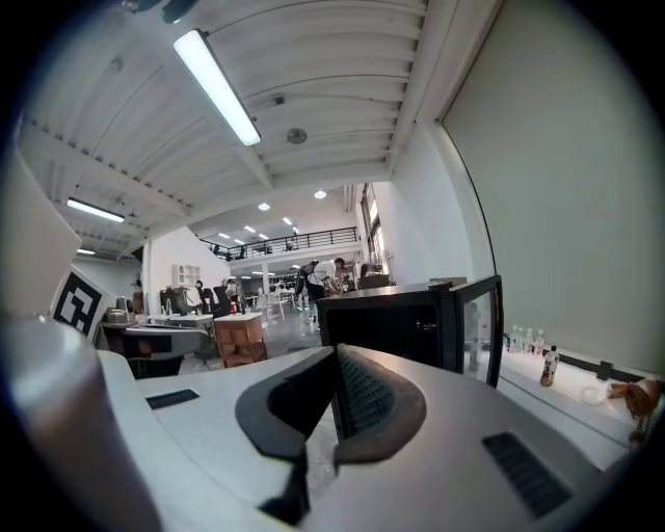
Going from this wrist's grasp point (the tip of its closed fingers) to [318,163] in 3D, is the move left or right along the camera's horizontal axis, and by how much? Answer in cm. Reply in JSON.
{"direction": "left", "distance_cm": 27.4}

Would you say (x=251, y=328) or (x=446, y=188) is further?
(x=251, y=328)

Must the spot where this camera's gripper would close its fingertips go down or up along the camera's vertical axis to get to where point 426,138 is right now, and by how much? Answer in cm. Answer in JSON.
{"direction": "up", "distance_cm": 147.9}

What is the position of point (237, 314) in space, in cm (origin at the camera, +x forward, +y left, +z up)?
(252.5, 176.2, -80.5)

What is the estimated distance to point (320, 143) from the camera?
6.319ft

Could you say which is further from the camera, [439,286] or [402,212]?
[402,212]

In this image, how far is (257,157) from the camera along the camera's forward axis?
1882mm

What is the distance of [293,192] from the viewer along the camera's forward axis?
102.30 inches

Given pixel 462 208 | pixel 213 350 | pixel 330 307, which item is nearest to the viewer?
pixel 330 307

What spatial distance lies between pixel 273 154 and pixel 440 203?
2319 millimetres

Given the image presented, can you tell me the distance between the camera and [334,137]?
1838 mm

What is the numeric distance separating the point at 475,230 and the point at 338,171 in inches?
88.05

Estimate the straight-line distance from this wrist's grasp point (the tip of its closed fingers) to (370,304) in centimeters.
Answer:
36.1

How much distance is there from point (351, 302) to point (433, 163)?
175.7 centimetres

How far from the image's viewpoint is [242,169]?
2.112 metres

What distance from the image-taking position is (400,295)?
1.319ft

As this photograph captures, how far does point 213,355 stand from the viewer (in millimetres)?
2402

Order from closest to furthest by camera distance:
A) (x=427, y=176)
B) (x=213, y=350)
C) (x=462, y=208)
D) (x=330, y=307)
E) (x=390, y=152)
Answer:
1. (x=330, y=307)
2. (x=462, y=208)
3. (x=427, y=176)
4. (x=390, y=152)
5. (x=213, y=350)

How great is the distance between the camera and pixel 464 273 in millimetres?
1164

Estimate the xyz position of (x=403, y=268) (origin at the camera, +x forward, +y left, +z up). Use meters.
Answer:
(2.767, -1.259, 0.020)

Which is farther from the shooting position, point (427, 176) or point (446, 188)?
point (427, 176)

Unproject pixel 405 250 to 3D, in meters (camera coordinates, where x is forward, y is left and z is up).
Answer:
(2.560, -1.207, 0.321)

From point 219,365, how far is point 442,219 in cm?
386.8

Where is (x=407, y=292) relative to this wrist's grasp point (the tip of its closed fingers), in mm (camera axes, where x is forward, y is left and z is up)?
(287, -199, -7)

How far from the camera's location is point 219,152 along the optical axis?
1619 mm

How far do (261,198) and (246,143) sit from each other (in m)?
1.360

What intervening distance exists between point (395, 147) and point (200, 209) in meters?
3.858
